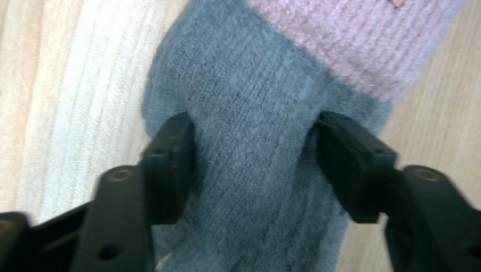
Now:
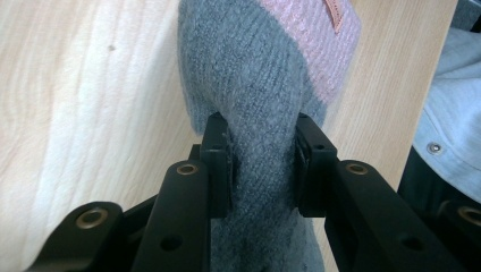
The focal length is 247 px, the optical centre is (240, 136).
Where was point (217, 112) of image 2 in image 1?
moved
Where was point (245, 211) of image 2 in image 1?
moved
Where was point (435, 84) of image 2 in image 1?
out of view
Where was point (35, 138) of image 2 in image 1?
out of view
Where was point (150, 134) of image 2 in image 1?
hidden
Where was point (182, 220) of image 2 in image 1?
on the gripper
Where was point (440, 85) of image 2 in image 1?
out of view
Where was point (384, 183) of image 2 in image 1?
on the gripper
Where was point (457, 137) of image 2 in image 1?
out of view
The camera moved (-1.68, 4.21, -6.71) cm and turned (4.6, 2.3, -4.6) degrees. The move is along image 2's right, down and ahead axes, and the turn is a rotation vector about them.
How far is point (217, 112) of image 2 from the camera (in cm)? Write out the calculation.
Match in image 1: it moved, so can't triangulate
Depth by eye: about 11.0 cm
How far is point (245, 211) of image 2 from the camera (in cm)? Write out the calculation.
Match in image 1: it moved, so can't triangulate
Depth by eye: about 8.9 cm
